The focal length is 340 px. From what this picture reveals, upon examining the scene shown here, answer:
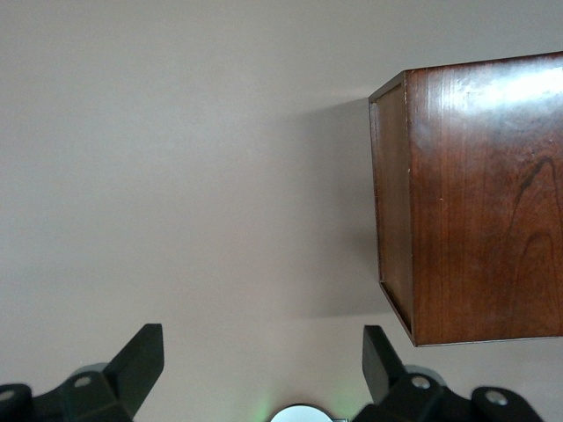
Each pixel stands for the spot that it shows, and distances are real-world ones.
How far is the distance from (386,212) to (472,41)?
323 mm

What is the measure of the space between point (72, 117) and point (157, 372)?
2.043ft

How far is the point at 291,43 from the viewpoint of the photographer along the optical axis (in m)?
0.575

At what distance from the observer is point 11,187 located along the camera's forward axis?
64.7cm

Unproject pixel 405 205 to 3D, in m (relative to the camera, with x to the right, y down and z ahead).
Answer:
(0.152, -0.012, 0.427)

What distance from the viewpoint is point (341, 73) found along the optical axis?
1.902 ft

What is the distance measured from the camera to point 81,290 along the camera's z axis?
68.0 cm

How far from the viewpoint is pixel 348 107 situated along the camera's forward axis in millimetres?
589

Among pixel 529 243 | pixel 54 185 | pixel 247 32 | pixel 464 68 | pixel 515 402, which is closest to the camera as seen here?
pixel 515 402

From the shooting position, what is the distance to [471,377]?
0.673 metres

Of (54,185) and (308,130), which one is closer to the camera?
(308,130)

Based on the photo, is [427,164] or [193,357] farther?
[193,357]

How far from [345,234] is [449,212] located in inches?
9.64

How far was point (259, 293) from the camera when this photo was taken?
662 millimetres

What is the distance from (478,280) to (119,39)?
67.6 cm

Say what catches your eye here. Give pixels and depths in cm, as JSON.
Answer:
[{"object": "box", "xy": [475, 194], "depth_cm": 40.1}]

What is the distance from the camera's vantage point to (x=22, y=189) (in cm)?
64.6

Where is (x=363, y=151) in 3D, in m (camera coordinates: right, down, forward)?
(0.140, -0.112, 0.602)
